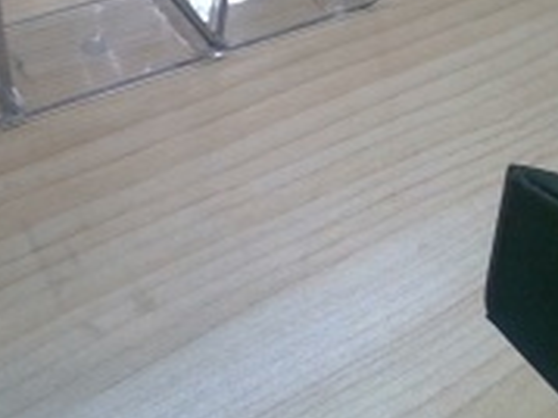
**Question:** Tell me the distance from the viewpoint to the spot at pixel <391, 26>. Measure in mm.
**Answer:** Approximately 280 mm.

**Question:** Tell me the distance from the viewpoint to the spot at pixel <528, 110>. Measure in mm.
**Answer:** Approximately 266 mm.

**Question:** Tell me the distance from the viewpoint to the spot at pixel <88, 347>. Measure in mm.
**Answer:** Approximately 178 mm.

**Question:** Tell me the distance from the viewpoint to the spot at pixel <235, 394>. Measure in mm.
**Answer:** Approximately 181 mm.

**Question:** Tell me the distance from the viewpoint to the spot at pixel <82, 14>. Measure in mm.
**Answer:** Approximately 247 mm.

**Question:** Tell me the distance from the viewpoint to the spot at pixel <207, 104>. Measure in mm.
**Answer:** Approximately 236 mm.

